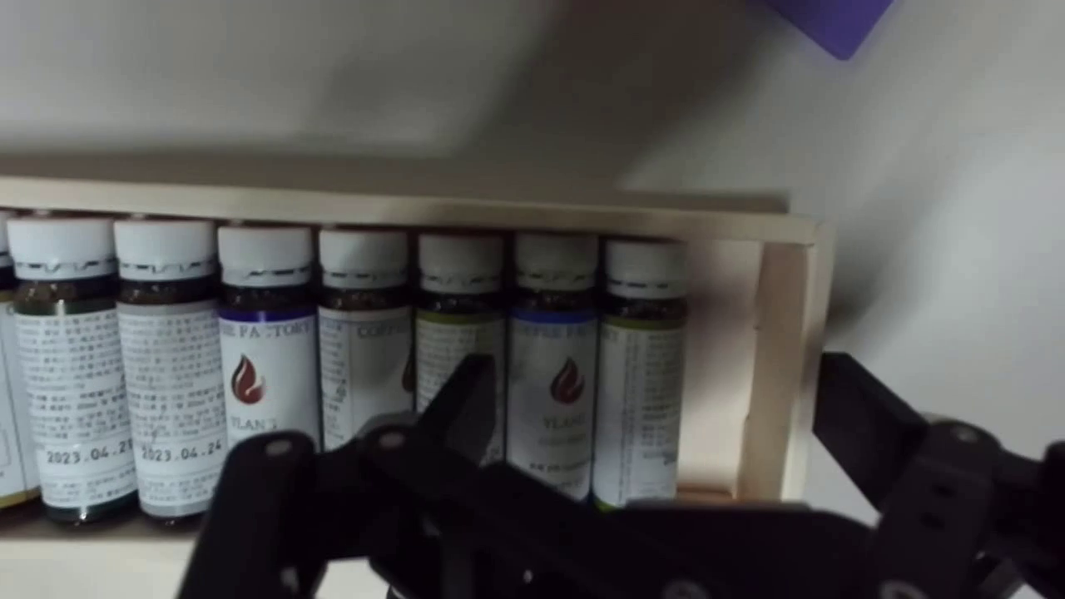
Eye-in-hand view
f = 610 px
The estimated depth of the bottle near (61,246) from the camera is 5.6in.
